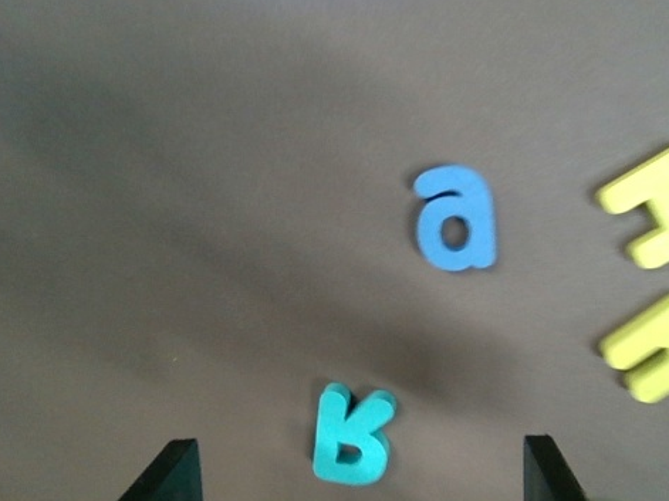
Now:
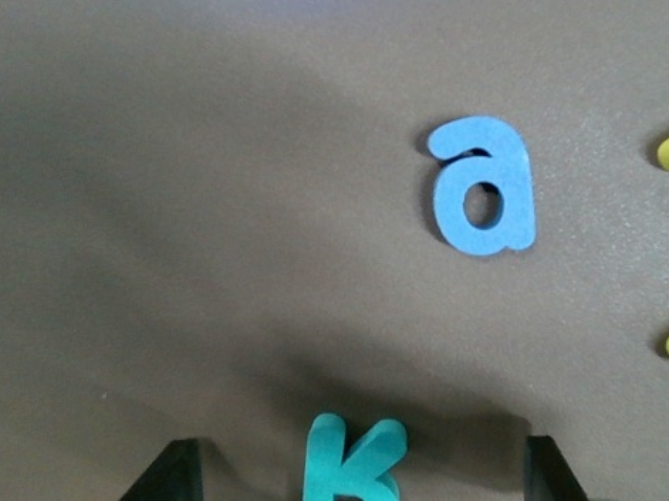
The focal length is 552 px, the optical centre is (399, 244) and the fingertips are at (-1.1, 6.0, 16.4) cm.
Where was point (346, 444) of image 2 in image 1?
[348, 406]
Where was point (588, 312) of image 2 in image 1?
[538, 317]
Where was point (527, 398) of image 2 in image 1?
[490, 380]
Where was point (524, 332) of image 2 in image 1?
[487, 330]
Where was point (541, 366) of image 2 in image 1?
[501, 357]
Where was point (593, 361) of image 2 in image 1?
[542, 355]
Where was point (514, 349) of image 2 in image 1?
[480, 343]
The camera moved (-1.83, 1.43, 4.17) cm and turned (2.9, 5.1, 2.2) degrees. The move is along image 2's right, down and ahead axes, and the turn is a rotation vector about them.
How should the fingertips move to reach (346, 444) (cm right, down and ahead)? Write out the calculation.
In image 1: (348, 406)
Lens distortion: small
Without the rotation = (348, 406) rotated by (-2.9, -5.1, -2.2) degrees = (304, 442)
Parallax in x = 304 − 346 = -42 px
Pixels from centre = 304 − 399 = -95 px
Depth = (focal length × move right − pixels from centre × move ahead) / parallax = (552 × (-1.83) − (-95) × 4.17) / (-42) = (-1010.16 − (-396.15)) / (-42) = -614.01 / (-42) = 14.6 cm
Right of the camera = (x − centre x) × depth / focal length = (346 − 399) × 14.6 / 552 = -1.4 cm
Down from the camera = (y − centre y) × depth / focal length = (444 − 244) × 14.6 / 552 = 5.3 cm
From the fingertips = (right, down, depth) − fingertips = (-1.4, 5.3, 14.6) − (-1.1, 6.0, 16.4) = (-0.3, -0.7, -1.8) cm
Between the fingers? yes
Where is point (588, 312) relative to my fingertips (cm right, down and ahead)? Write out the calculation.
In image 1: (538, 317)
Lens distortion: small
Without the rotation = (538, 317) rotated by (-2.9, -5.1, -2.2) degrees = (491, 340)
Parallax in x = 491 − 588 = -97 px
Pixels from centre = 491 − 399 = 92 px
Depth = (focal length × move right − pixels from centre × move ahead) / parallax = (552 × (-1.83) − 92 × 4.17) / (-97) = (-1010.16 − 383.64) / (-97) = -1393.8 / (-97) = 14.4 cm
Right of the camera = (x − centre x) × depth / focal length = (588 − 399) × 14.4 / 552 = 4.9 cm
Down from the camera = (y − centre y) × depth / focal length = (312 − 244) × 14.4 / 552 = 1.8 cm
From the fingertips = (right, down, depth) − fingertips = (4.9, 1.8, 14.4) − (-1.1, 6.0, 16.4) = (6.0, -4.2, -2.0) cm
Between the fingers? no
